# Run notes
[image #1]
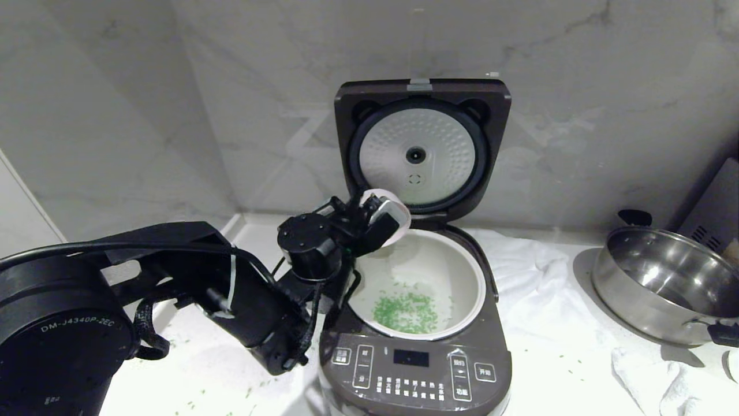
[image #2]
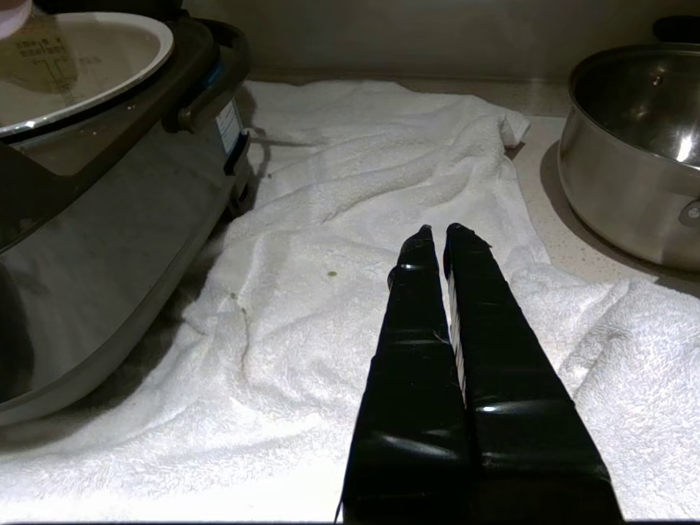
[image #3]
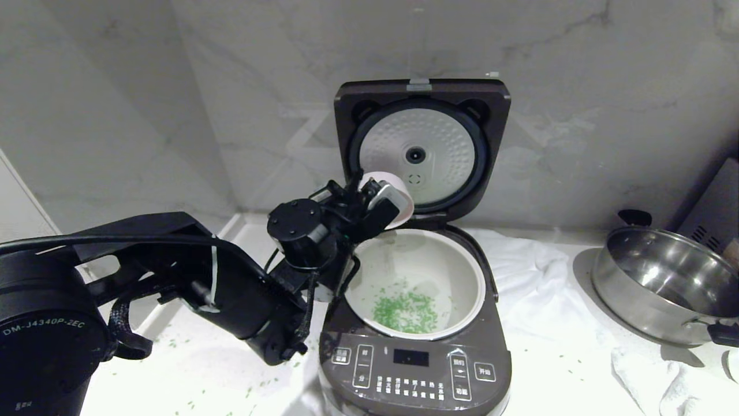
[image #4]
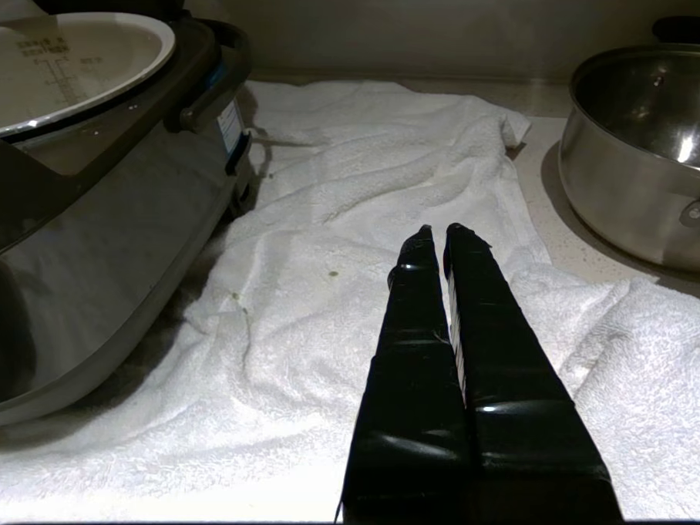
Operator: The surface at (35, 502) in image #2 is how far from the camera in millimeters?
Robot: approximately 295 mm
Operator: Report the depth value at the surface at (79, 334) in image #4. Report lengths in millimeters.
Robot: approximately 285 mm
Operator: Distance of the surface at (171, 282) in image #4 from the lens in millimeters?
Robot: approximately 356 mm
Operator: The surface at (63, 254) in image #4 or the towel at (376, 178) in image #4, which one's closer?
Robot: the surface at (63, 254) in image #4
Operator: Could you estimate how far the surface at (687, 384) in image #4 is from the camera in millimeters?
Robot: approximately 269 mm
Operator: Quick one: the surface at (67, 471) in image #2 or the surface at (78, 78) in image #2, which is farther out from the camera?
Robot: the surface at (78, 78) in image #2
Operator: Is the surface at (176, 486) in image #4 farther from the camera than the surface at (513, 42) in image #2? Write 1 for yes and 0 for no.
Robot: 0
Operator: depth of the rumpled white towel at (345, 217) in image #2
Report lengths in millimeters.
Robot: approximately 445 mm
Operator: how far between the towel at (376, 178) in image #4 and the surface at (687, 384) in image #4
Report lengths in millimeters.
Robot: approximately 306 mm
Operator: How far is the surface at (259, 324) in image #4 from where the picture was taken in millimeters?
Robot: approximately 372 mm
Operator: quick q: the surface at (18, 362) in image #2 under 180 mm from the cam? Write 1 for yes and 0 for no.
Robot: 0
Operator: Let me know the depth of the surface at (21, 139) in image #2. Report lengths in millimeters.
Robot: approximately 291 mm
